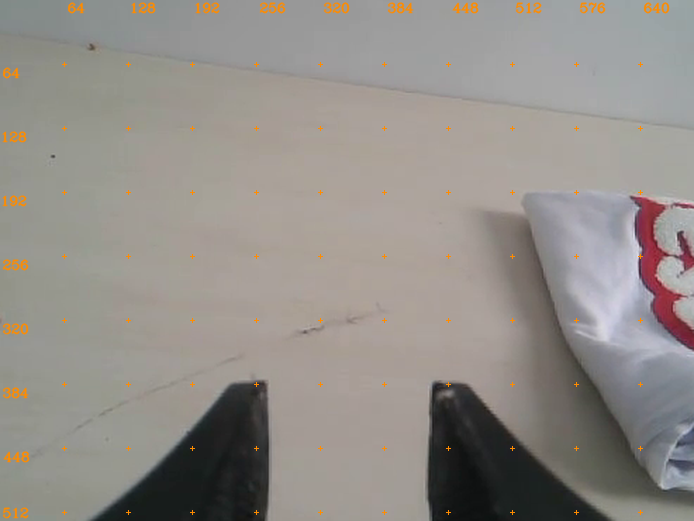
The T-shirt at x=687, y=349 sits 15.0 inches from the camera.
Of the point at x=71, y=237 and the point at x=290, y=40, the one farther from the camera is the point at x=290, y=40.
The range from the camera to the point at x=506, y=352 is 15.3 inches.
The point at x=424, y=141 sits 23.2 inches from the camera.
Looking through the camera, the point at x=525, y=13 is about 24.6 inches away.
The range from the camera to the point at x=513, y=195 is 21.1 inches.
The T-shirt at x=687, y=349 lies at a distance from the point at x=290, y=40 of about 17.1 inches.
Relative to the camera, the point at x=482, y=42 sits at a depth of 25.3 inches.
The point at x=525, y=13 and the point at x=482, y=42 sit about 1.8 inches from each other.
